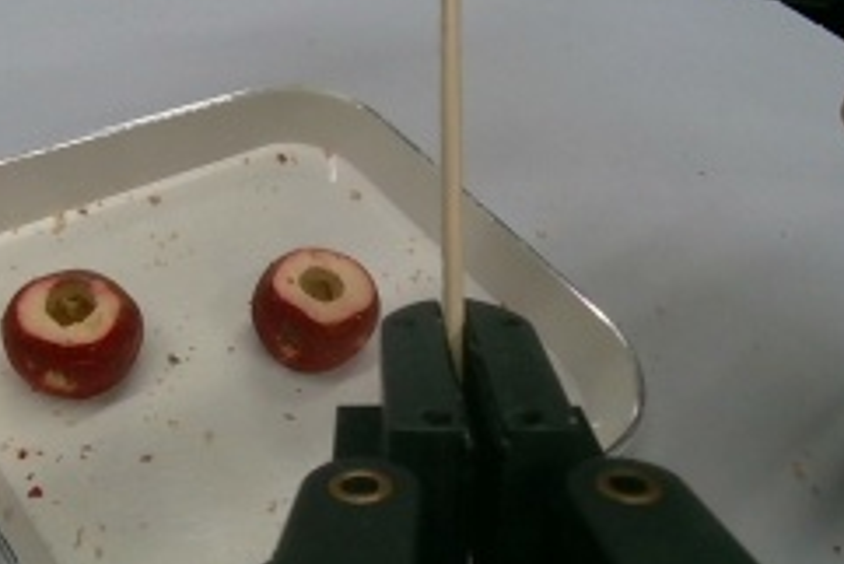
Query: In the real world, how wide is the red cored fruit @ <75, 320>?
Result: 3cm
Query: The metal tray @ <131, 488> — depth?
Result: 16cm
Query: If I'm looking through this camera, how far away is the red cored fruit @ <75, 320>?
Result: 17cm
